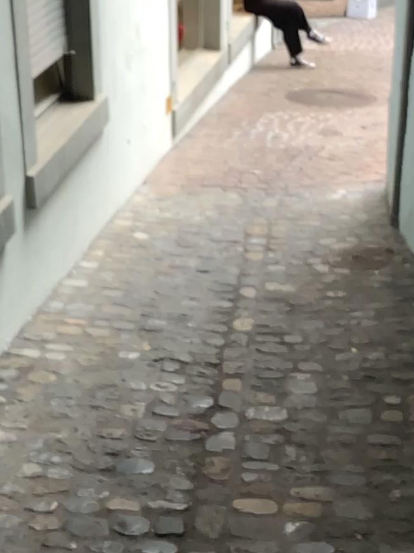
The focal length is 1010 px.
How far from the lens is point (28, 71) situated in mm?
3703

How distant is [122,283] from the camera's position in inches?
167

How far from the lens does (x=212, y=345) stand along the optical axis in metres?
3.71

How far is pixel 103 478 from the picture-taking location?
2879mm

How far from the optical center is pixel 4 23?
10.9 ft

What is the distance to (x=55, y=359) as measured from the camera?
3551 mm

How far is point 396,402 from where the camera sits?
10.8 ft

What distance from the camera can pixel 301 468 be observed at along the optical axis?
2925 millimetres
